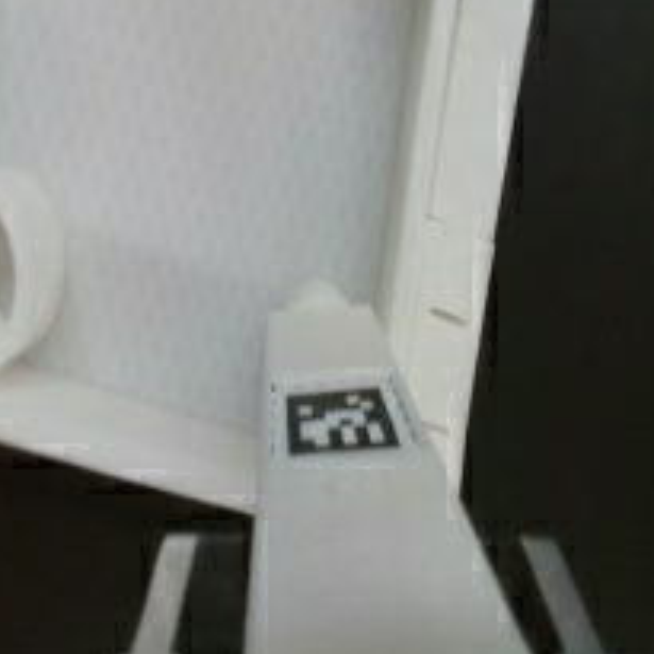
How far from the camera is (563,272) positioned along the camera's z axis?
0.604 feet

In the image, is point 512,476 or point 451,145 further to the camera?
point 512,476

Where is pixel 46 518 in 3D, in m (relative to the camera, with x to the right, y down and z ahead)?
(-0.098, 0.037, 0.176)

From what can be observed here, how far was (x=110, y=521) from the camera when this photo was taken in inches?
7.03

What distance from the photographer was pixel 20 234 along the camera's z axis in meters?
0.140

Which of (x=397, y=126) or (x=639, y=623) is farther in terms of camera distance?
(x=639, y=623)

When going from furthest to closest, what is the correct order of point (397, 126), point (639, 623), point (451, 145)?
point (639, 623)
point (397, 126)
point (451, 145)

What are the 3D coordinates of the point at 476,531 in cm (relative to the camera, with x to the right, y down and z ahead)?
(5.6, 4.3, 19.0)

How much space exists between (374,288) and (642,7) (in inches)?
4.34

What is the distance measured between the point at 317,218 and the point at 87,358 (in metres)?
0.082

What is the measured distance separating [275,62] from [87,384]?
88 millimetres

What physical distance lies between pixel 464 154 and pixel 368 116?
35 mm

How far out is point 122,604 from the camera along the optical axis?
0.597ft

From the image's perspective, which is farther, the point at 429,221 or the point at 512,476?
the point at 512,476

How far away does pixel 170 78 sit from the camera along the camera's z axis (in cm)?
16.5

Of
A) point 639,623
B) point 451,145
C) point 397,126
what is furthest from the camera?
point 639,623

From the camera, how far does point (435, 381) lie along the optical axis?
0.157 m

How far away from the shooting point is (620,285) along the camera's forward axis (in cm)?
18.6

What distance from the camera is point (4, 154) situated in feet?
0.534

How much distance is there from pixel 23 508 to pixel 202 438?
0.067 meters

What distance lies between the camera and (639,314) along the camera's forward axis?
0.188 meters

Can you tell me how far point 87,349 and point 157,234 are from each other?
0.032 meters

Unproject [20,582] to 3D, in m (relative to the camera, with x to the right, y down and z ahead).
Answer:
(-0.107, 0.050, 0.178)
